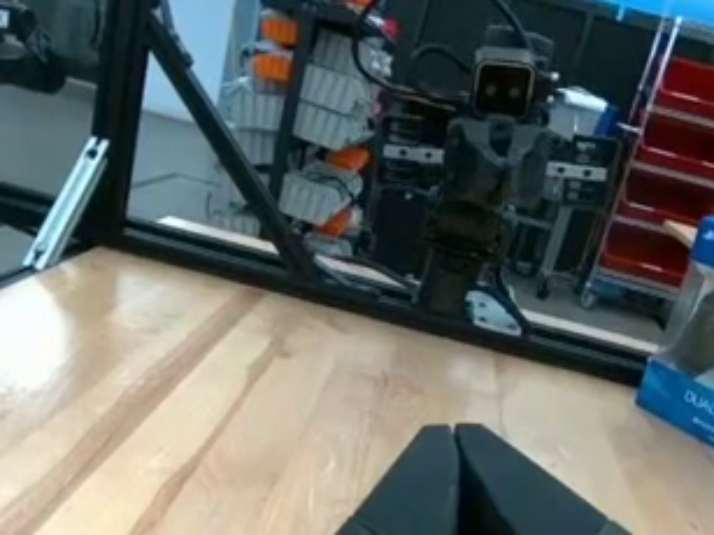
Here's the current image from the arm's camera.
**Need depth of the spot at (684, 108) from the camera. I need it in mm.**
4143 millimetres

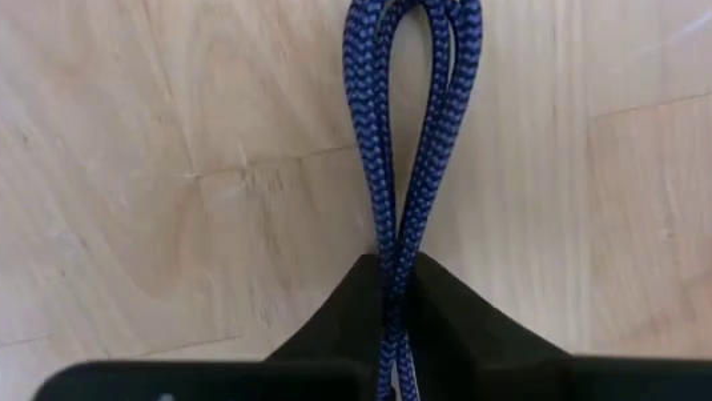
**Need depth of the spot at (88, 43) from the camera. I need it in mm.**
88 millimetres

